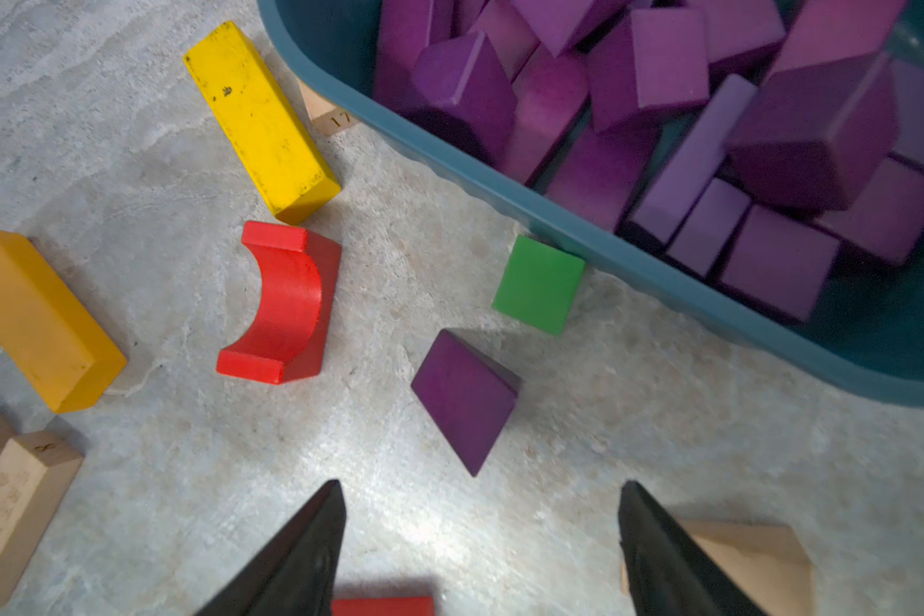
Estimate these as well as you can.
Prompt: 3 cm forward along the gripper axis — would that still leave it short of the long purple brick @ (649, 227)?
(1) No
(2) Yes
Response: 2

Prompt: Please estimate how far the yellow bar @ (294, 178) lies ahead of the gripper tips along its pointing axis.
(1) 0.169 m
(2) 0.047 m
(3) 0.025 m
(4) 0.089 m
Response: 4

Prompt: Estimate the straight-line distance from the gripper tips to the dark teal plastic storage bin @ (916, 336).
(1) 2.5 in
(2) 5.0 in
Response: 2

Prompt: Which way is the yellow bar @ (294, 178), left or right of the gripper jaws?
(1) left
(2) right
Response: 1

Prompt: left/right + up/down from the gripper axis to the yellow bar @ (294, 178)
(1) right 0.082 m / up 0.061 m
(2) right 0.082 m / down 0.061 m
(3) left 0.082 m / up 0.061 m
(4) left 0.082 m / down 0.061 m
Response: 3

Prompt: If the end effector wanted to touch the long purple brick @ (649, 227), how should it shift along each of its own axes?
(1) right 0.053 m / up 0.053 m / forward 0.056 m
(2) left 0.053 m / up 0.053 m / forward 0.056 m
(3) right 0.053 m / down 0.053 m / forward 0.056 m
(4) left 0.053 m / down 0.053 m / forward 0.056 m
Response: 1

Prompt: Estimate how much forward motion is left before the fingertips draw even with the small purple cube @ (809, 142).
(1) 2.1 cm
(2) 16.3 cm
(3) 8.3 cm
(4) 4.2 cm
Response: 4

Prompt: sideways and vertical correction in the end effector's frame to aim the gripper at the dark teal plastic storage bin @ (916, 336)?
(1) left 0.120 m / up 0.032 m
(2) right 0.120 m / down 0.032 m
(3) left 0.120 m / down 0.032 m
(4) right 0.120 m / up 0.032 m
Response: 4

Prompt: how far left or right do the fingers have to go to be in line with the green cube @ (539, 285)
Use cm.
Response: right 1.8 cm

